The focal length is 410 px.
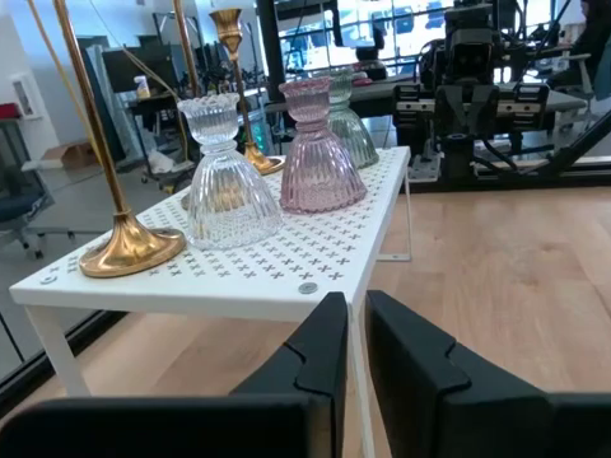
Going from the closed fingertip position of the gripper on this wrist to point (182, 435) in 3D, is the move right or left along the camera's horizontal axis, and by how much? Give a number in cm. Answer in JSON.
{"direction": "left", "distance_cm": 2.3}

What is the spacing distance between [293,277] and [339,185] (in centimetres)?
11.3

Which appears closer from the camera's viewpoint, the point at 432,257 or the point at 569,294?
the point at 569,294

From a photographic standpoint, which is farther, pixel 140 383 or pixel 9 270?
pixel 9 270

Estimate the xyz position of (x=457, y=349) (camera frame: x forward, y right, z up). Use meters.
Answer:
(0.070, 0.026, -0.021)

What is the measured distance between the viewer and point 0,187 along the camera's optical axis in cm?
325.2

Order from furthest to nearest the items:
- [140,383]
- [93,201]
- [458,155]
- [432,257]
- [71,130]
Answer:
[71,130] > [93,201] > [458,155] > [432,257] > [140,383]

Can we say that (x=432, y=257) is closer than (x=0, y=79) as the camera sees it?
Yes

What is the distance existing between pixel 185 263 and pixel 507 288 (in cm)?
32.5

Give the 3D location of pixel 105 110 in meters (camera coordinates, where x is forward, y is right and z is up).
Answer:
(5.355, -2.587, 1.537)

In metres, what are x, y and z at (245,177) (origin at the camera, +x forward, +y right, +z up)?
(0.275, -0.040, 0.034)

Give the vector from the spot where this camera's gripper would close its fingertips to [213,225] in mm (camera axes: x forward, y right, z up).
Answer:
(162, -72, 22)

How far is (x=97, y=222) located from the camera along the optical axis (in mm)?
3666

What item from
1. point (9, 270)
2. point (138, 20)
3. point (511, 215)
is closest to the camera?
point (511, 215)

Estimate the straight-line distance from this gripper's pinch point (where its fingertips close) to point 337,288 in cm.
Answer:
9.4

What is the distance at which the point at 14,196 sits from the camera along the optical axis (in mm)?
3269

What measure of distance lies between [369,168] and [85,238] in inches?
136.25

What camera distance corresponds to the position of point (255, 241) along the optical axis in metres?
0.275

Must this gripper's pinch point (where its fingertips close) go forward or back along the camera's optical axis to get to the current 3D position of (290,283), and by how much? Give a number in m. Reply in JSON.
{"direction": "forward", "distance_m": 0.104}

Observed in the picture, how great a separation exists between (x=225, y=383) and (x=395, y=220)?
368 mm

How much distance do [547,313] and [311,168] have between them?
25.6cm

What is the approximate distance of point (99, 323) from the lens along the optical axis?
17.96 inches

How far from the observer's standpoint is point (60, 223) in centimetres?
377.1

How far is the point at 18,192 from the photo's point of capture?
329.8cm

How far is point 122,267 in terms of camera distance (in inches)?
9.72

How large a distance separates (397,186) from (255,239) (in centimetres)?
14.8

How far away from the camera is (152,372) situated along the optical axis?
1.241 ft
